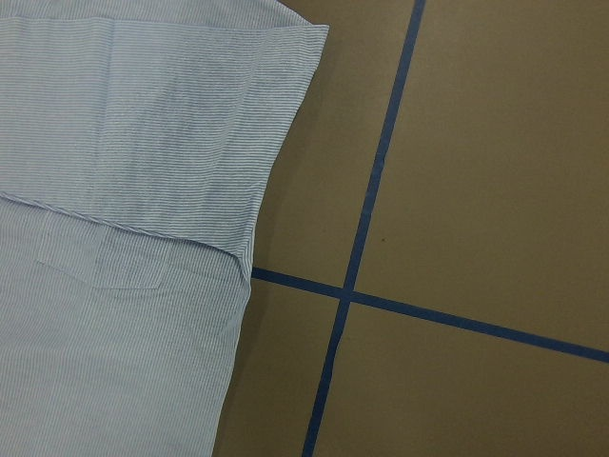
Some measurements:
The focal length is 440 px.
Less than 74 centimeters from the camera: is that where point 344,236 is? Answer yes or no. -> yes
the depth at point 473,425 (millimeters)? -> 403 millimeters
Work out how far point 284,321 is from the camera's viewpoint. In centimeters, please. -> 40.1 centimeters
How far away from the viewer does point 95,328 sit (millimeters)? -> 391 millimeters
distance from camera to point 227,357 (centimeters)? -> 39.6 centimeters
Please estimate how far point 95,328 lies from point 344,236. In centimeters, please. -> 23.8 centimeters
